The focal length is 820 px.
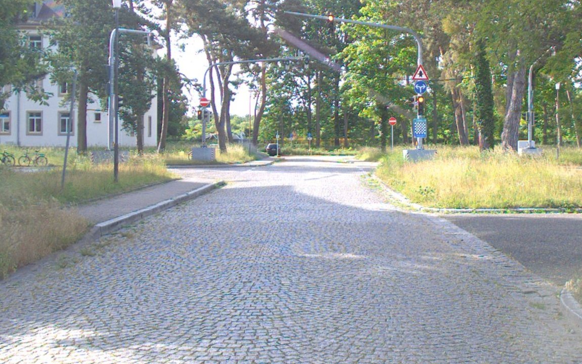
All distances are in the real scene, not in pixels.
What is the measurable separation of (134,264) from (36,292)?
6.30ft

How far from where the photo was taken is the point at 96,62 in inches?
1983

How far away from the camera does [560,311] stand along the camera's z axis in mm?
7792

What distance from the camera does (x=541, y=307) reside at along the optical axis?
25.9 feet

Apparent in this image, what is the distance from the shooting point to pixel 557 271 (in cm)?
1004

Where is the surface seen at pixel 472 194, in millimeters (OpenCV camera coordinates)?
(4409, 301, 19655)

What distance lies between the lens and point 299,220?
15664 millimetres

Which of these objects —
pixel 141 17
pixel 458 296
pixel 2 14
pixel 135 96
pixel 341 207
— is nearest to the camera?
pixel 458 296

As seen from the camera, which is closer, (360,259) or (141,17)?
(360,259)

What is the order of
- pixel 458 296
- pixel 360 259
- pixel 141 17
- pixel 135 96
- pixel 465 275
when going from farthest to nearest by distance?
pixel 141 17 > pixel 135 96 > pixel 360 259 > pixel 465 275 > pixel 458 296

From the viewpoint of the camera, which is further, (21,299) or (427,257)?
(427,257)

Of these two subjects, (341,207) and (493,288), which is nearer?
(493,288)

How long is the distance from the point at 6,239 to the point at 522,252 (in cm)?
693

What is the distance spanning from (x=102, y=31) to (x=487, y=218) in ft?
126

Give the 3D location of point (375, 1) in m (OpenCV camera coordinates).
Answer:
(7.15, -14.49, 68.07)

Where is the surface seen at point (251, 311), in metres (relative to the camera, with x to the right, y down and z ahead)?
(-0.35, 1.12, 7.48)

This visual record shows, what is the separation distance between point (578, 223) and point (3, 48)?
10197 mm

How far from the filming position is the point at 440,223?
1620 centimetres

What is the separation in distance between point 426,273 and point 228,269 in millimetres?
2350

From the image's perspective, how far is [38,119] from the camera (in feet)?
260

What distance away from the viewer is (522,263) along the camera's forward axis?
10716mm

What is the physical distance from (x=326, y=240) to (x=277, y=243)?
0.81 m

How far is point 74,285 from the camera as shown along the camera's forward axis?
9.31 metres
